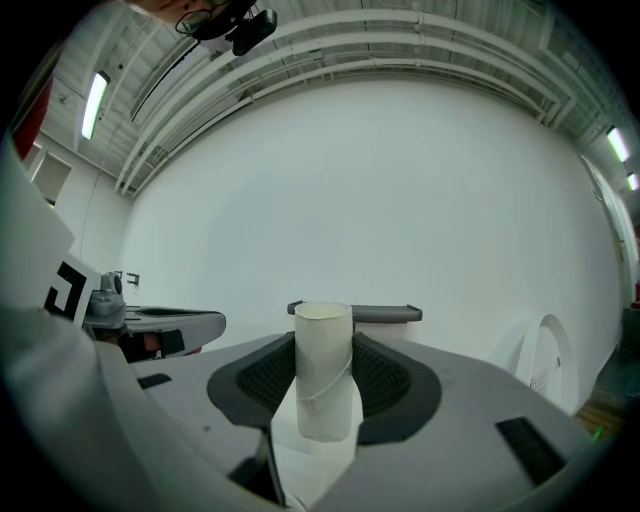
1. distance from camera to the spot at pixel (189, 210), in cm? Return JSON.
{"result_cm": 76.7}
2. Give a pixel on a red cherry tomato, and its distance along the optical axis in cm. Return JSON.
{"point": null, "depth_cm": null}
